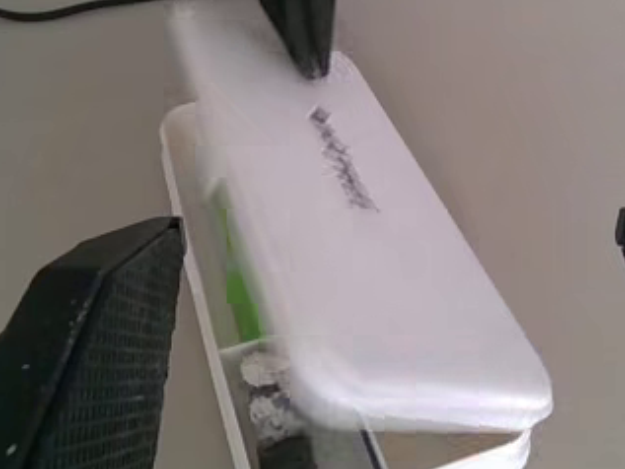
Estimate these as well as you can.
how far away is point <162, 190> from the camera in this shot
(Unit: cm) 32.1 cm
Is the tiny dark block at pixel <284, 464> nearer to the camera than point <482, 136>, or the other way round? The tiny dark block at pixel <284, 464>
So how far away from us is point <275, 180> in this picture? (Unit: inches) 10.3 in
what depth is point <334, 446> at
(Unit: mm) 237 mm
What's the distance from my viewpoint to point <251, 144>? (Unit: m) 0.273 m
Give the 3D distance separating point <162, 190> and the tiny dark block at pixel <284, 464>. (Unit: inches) 5.4 in
